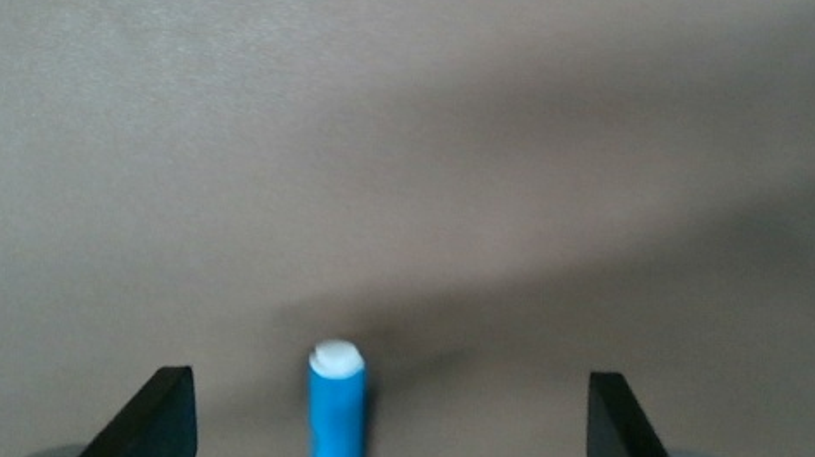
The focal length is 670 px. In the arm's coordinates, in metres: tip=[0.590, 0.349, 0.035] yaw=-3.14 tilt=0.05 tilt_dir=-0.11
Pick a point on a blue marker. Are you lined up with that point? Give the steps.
Blue marker: at (337, 366)
Going straight down, the gripper lands at: (411, 327)
Offset right in the image ≈ -0.021 m
Offset up in the image ≈ -0.008 m
Image right, in the arm's axes = (cos(yaw), sin(yaw)) = (cos(-3.14), sin(-3.14)) = (-1.000, -0.002)
Image up, in the arm's axes = (-sin(yaw), cos(yaw)) = (0.002, -1.000)
Move = offset right * image right + offset up * image up = -0.021 * (-1.000, -0.002) + (-0.008) * (0.002, -1.000) = (0.021, 0.008) m
New position = tip + move = (0.590, 0.349) + (0.021, 0.008) = (0.611, 0.357) m
Distance to move = sqrt(0.021^2 + 0.008^2) = 0.022 m
Lined up (within 0.02 m)? 0.022 >= 0.02, so no
